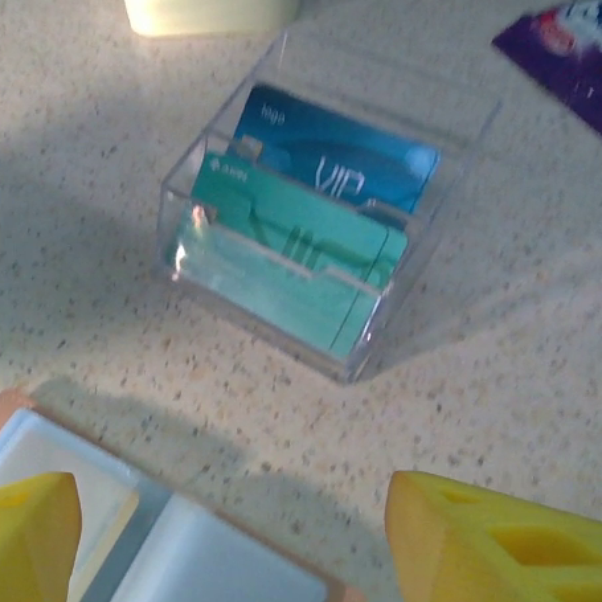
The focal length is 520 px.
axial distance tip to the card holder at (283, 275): 12.8 cm.
